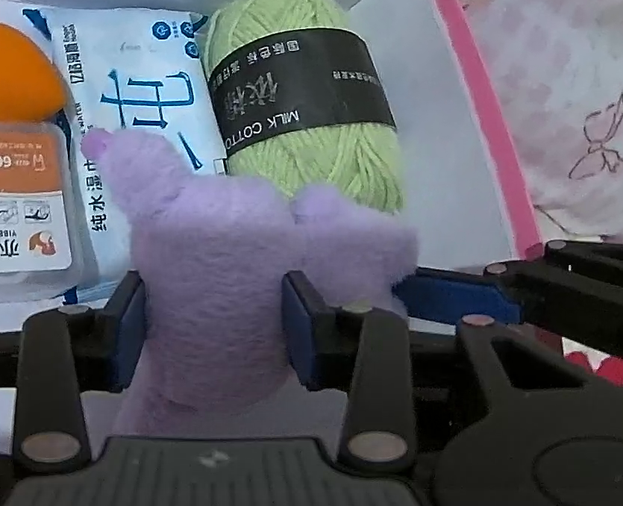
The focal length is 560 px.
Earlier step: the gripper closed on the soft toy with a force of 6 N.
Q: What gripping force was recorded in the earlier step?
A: The recorded gripping force was 6 N.
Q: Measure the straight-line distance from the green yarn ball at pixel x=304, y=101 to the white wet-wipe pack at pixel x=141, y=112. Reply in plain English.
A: 2.5 in or so.
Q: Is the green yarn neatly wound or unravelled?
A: Neatly wound
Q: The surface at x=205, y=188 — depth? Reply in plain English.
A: Around 5.8 in.
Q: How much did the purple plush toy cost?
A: I can't tell the toy's price from this photo.
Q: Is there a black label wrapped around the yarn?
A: Yes, there is
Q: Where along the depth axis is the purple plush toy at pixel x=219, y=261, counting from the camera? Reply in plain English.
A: That's 5.6 in.
